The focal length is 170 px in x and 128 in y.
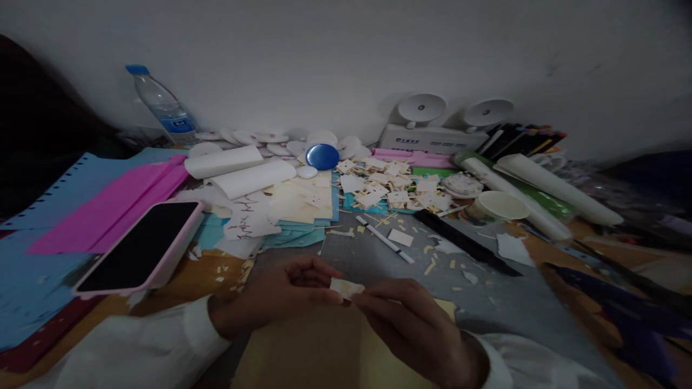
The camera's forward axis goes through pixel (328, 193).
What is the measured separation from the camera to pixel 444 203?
35.6 cm

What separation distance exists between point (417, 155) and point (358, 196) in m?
0.238

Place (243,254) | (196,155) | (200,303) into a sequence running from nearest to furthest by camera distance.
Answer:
(200,303) → (243,254) → (196,155)

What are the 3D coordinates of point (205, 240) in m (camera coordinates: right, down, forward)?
(-0.207, 0.105, 0.289)

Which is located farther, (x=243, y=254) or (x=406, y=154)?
(x=406, y=154)

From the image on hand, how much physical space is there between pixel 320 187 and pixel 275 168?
0.369 ft

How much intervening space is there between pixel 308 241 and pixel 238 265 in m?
0.116

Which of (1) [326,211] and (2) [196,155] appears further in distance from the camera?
(2) [196,155]

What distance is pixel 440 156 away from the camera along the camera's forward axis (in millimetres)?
446

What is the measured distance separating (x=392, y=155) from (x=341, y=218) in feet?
0.897

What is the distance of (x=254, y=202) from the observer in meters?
0.329

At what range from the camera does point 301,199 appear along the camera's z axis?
13.47 inches

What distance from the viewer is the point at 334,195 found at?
36.3 cm

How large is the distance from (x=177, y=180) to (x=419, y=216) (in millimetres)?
509

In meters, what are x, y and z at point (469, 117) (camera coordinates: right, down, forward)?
(0.301, -0.218, 0.367)

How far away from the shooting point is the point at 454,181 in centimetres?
38.2

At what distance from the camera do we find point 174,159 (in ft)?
1.330

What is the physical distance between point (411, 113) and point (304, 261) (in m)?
0.435

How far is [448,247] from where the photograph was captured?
0.295m

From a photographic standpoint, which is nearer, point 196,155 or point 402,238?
point 402,238

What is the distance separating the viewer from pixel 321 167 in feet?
1.345

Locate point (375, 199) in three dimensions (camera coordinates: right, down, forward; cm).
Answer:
(9.4, 1.5, 34.3)

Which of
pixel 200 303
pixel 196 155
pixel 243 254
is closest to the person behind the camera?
pixel 200 303
